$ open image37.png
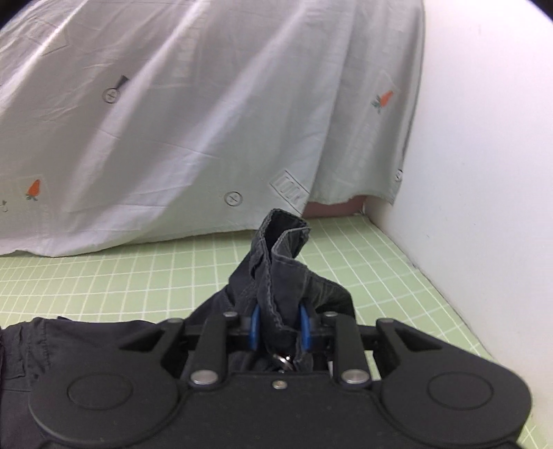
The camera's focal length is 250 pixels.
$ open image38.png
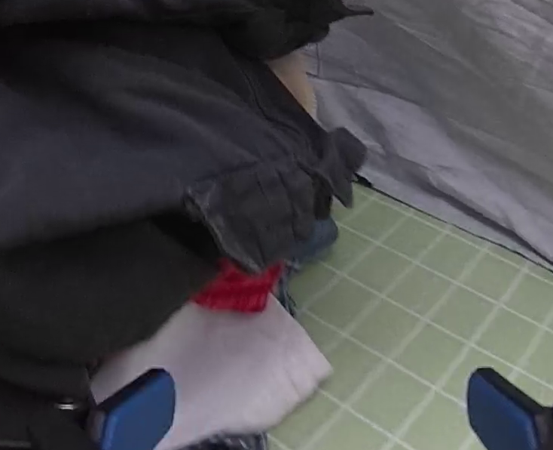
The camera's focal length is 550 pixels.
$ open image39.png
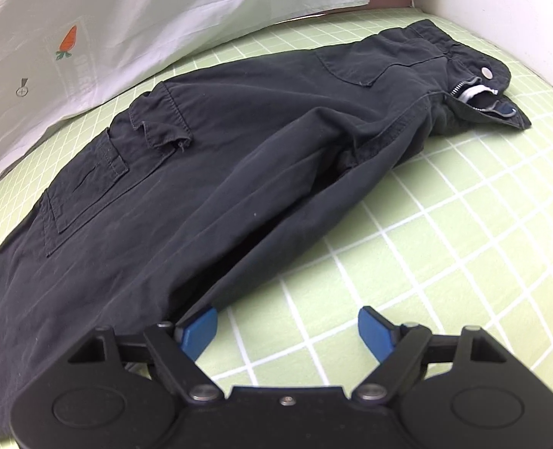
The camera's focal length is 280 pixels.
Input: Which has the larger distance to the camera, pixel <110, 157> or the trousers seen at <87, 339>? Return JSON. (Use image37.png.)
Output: {"estimate": "pixel <110, 157>"}
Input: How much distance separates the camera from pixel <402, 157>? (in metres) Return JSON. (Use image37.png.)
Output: {"estimate_m": 0.453}
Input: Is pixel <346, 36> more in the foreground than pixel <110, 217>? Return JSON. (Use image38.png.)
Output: {"estimate": false}
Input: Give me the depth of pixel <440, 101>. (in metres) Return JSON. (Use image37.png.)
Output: {"estimate_m": 0.330}
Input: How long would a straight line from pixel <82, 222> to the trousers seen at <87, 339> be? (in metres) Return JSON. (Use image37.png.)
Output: {"estimate_m": 0.290}
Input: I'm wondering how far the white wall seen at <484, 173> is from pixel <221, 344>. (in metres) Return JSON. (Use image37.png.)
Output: {"estimate_m": 0.398}
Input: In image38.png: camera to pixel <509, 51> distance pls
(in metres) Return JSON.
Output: {"estimate_m": 0.362}
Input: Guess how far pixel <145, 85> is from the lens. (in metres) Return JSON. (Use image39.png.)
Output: {"estimate_m": 0.425}
